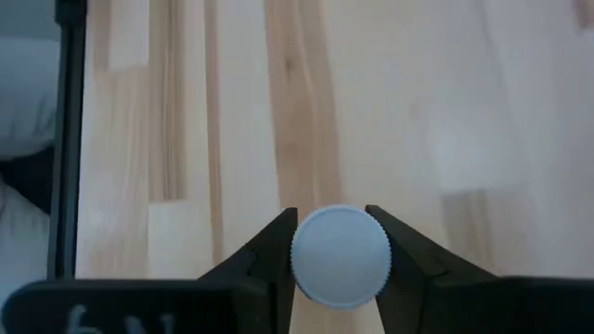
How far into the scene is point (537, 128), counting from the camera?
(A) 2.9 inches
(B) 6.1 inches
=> B
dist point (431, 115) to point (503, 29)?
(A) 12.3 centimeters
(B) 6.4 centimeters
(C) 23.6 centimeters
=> B
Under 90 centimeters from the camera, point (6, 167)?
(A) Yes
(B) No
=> A
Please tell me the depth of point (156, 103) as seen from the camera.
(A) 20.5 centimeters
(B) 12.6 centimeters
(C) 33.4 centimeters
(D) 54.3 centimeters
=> A
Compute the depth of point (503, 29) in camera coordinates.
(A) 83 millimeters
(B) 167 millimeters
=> B
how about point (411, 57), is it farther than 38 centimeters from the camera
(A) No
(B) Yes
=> A
